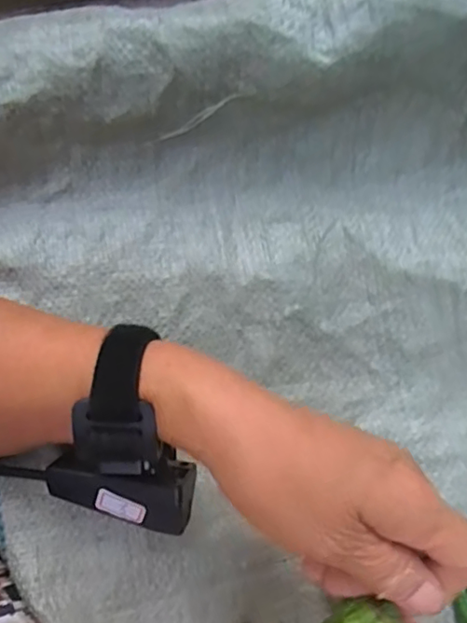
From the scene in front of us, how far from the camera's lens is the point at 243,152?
1.154 feet

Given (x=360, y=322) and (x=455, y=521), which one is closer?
(x=455, y=521)

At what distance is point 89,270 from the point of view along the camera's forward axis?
320 mm

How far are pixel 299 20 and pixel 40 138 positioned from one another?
0.505 ft

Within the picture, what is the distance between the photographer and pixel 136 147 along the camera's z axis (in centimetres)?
33.1

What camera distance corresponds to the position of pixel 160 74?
0.998 feet

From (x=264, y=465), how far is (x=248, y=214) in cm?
18.4

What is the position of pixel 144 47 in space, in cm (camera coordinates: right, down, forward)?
(-4.7, -13.8, 29.7)

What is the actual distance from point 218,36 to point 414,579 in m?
0.27

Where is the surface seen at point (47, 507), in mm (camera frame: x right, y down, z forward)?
(-101, 105, 295)

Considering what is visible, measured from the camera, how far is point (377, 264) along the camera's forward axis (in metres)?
0.36

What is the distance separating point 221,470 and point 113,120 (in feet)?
0.66

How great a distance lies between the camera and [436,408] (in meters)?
0.36

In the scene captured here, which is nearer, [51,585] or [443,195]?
[51,585]

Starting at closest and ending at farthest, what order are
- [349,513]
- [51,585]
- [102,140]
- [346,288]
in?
[349,513] < [51,585] < [102,140] < [346,288]

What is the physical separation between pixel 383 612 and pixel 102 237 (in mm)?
235

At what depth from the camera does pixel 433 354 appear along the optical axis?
357 mm

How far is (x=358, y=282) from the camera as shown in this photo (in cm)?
35.6

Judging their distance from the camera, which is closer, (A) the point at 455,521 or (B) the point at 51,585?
(A) the point at 455,521

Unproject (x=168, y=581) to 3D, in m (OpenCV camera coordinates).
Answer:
(-0.036, 0.144, 0.297)

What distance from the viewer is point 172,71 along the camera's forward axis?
0.30 m

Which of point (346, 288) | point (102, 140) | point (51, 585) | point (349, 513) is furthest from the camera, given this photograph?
point (346, 288)

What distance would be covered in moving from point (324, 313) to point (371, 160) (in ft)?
0.34
